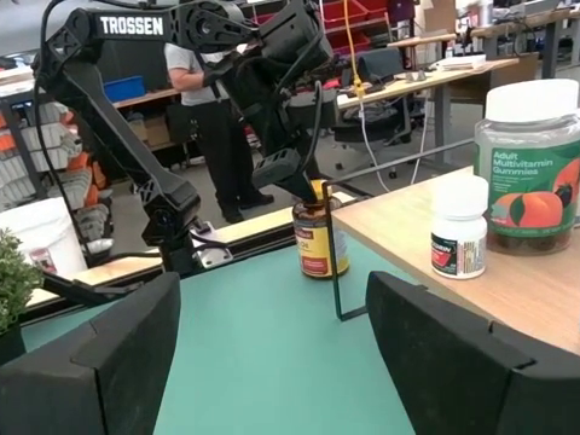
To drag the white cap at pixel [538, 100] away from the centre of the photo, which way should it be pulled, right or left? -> Right
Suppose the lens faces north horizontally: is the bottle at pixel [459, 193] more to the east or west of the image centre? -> East
